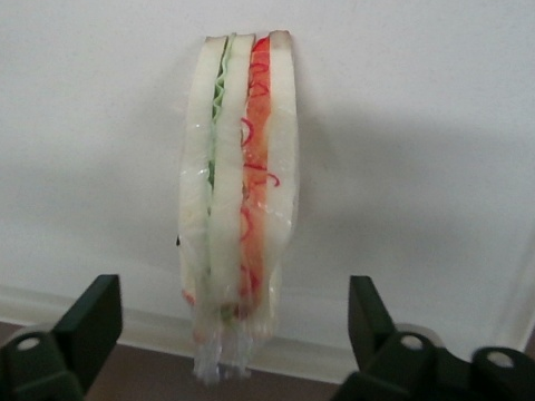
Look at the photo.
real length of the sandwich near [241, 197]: 15.9 centimetres.
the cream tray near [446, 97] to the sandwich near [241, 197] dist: 13.5 centimetres.
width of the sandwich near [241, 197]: 4.8 centimetres.
